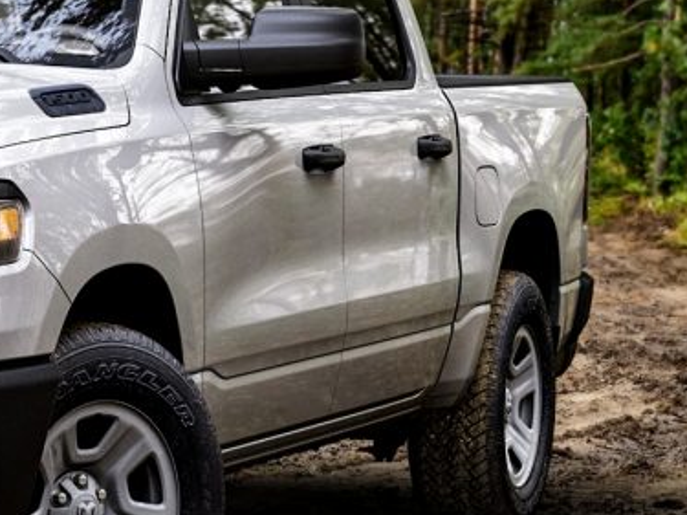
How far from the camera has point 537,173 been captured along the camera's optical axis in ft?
28.8

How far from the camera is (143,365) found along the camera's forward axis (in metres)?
5.77

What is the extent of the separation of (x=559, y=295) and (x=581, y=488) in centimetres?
113

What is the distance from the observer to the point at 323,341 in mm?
7077

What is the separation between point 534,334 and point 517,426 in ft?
1.07

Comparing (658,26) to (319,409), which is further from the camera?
(658,26)

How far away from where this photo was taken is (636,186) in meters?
39.6

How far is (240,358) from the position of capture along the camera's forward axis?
6617 millimetres

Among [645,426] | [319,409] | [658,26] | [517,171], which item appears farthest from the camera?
[658,26]

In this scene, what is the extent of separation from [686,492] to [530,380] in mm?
1210

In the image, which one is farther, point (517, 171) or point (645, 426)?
point (645, 426)

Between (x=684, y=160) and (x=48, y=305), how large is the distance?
30.9 meters

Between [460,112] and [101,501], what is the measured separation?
2.69 metres

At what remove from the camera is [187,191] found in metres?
6.26

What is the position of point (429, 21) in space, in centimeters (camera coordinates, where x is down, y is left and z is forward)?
(-655, -237, 7057)

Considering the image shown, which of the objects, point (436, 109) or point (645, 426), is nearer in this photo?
point (436, 109)

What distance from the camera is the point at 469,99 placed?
8.28 m

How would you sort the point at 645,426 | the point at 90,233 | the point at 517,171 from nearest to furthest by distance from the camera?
the point at 90,233, the point at 517,171, the point at 645,426

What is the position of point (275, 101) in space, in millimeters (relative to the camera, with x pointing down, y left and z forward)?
(-424, 185, 6900)

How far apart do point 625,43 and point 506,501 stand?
32.7 metres

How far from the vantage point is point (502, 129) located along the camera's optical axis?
27.8 feet

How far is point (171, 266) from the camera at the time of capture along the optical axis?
6.14m

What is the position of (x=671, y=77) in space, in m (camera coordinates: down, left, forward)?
(-2.67, -4.87, 38.13)
